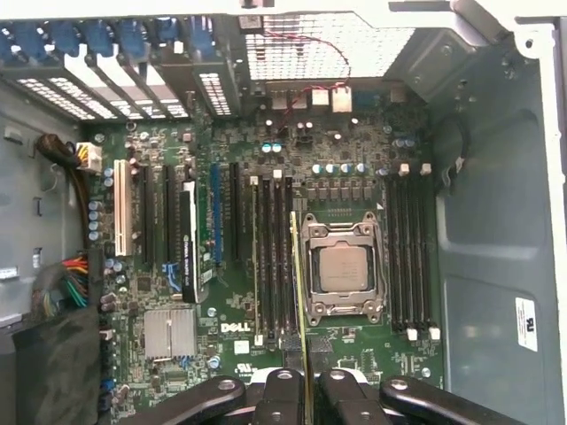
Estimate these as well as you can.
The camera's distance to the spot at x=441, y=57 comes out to 23.2 cm.
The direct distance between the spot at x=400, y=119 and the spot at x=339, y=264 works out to 14.9 cm.
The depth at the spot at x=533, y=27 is 18.6 cm.
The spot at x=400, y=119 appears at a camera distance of 33.4 cm.
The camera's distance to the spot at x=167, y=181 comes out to 31.9 cm.
